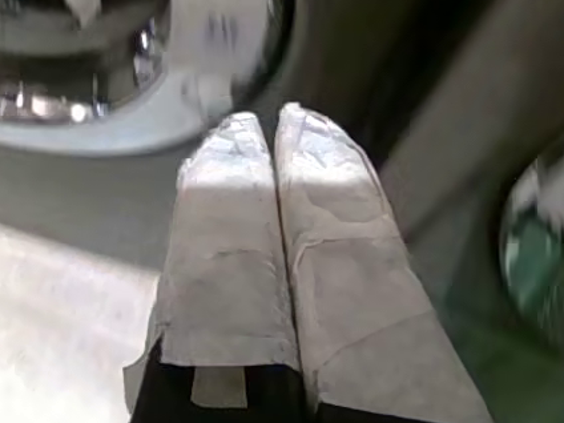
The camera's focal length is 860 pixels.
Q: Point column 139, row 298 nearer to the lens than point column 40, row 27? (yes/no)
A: no
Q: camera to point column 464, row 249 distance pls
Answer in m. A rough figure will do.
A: 0.66
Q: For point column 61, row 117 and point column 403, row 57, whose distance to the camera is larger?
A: point column 61, row 117
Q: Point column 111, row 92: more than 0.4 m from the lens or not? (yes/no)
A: yes
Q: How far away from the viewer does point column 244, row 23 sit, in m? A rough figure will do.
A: 0.51
